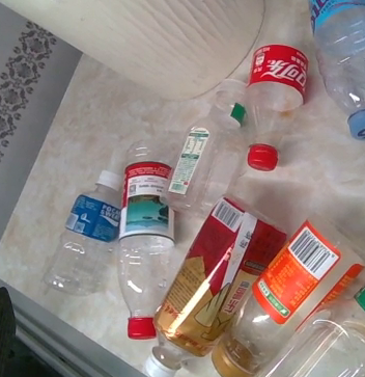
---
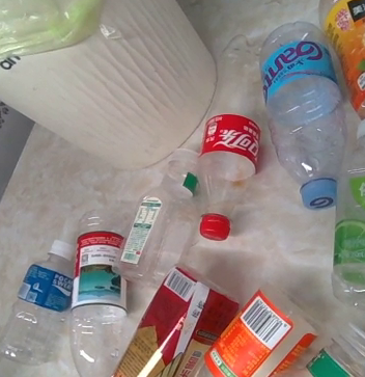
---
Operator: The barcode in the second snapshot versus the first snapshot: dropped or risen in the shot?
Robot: dropped
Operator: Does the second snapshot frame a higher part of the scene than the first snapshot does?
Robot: yes
